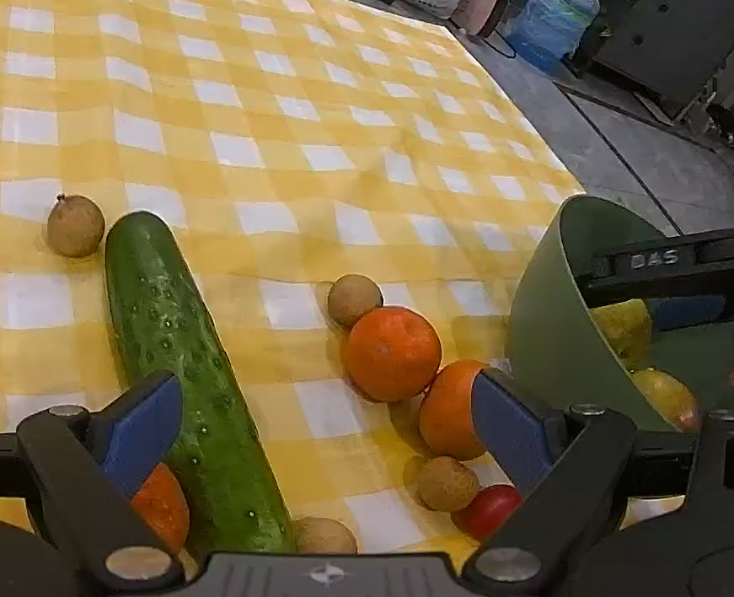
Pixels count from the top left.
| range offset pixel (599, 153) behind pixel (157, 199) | 1.792 meters. |
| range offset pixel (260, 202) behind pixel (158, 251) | 0.096 meters. |
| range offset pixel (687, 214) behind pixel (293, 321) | 1.951 meters. |
